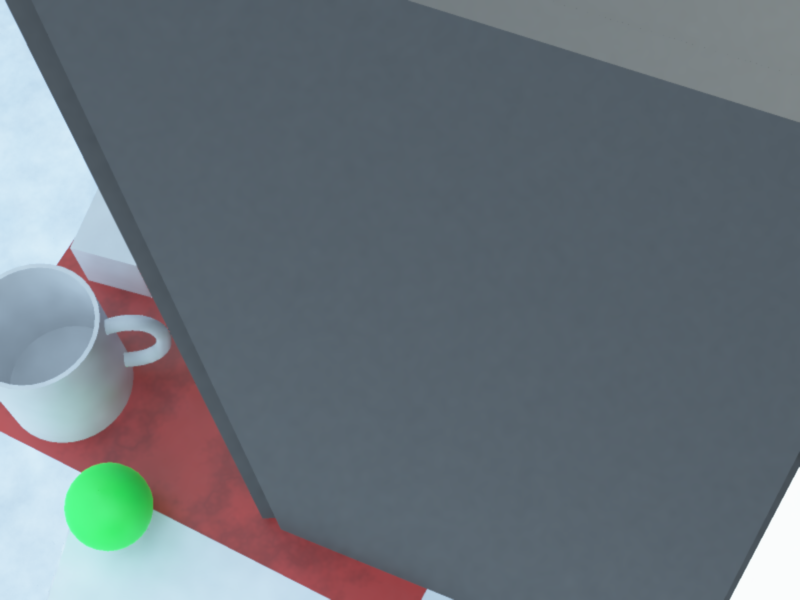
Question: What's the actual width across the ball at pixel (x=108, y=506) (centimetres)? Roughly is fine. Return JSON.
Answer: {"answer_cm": 6}

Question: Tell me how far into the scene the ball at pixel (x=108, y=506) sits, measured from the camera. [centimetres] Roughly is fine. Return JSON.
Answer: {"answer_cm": 94}

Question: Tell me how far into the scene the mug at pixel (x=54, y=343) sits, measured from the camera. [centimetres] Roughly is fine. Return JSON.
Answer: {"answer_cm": 105}

